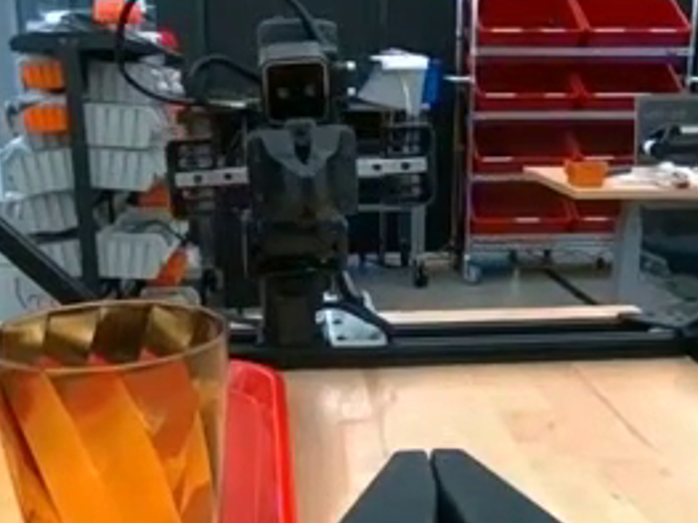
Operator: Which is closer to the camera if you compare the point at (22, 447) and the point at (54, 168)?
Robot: point at (22, 447)
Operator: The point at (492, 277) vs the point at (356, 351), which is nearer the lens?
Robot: point at (356, 351)
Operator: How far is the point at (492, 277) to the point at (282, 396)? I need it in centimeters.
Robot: 372.7
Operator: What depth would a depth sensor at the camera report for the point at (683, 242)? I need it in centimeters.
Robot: 322.3
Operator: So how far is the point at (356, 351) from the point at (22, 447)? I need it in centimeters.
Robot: 47.5
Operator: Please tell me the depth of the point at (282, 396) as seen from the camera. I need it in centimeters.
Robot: 62.1
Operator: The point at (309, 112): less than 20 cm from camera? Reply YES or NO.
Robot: NO.
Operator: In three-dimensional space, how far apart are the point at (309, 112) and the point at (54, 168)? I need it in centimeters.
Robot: 215.4
